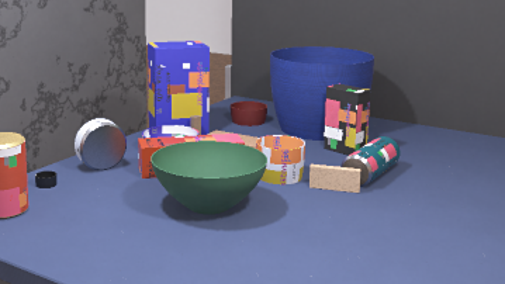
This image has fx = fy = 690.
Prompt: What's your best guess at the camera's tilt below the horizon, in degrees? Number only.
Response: 17

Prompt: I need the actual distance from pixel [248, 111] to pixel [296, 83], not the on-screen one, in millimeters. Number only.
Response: 154

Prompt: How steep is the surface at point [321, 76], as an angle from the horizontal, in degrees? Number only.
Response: 88

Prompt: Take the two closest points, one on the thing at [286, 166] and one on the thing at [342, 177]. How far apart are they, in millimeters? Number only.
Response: 20

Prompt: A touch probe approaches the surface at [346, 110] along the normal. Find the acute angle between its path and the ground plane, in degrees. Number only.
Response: 0

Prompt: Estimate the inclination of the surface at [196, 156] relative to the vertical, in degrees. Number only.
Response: 27

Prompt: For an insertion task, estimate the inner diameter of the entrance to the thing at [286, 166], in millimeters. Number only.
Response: 78

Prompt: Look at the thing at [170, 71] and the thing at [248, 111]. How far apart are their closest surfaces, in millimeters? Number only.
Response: 75

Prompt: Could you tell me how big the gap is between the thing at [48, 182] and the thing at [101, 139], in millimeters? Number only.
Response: 54

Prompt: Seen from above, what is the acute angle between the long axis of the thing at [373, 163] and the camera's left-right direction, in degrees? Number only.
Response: 59

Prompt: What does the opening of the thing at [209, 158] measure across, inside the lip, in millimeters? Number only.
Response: 167

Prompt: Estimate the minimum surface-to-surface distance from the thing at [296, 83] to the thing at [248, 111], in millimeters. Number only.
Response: 23

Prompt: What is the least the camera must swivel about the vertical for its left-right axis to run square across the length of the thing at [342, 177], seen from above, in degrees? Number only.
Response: 78

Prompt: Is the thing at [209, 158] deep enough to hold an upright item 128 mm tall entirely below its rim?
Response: No.

